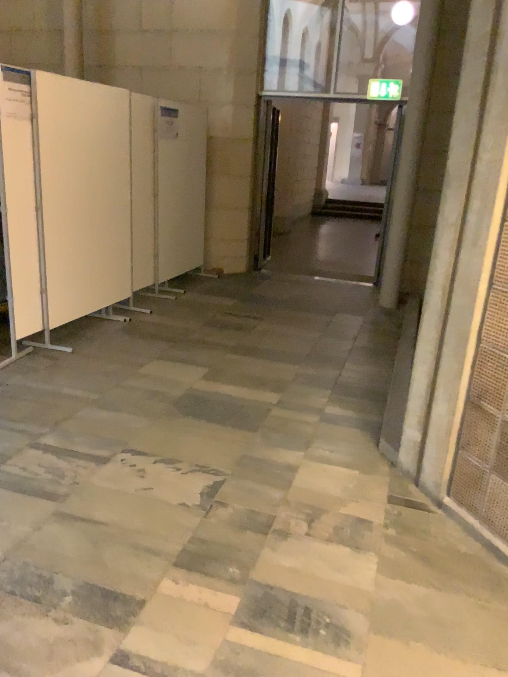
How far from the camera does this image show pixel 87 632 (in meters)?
1.81

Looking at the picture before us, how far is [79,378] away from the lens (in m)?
3.76

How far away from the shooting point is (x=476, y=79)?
7.33 ft

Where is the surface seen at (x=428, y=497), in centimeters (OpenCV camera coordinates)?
(83, 79, 264)

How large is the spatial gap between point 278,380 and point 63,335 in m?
1.84

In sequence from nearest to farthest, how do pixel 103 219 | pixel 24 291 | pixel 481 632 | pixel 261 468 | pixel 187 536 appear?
pixel 481 632
pixel 187 536
pixel 261 468
pixel 24 291
pixel 103 219

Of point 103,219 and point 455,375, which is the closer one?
point 455,375

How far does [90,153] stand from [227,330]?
5.97 ft

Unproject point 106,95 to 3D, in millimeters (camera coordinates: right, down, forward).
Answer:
(-1176, -1886, 4445)

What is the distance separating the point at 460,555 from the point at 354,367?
2066mm

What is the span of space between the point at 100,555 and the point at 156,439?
0.93 m

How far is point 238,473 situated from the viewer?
2779 mm

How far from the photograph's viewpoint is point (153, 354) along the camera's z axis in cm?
425

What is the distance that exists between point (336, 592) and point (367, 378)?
2169 mm

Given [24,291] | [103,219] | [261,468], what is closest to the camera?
[261,468]

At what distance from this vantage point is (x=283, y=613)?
1.94 m

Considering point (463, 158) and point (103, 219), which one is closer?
point (463, 158)

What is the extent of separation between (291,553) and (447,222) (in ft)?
5.03

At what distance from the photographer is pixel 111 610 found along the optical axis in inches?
74.8

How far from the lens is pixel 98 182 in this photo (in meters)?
4.53

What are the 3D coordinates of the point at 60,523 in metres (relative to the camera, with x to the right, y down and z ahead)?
(-0.80, 0.80, 2.31)

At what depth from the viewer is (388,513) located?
2.53 meters

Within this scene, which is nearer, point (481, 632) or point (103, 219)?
point (481, 632)
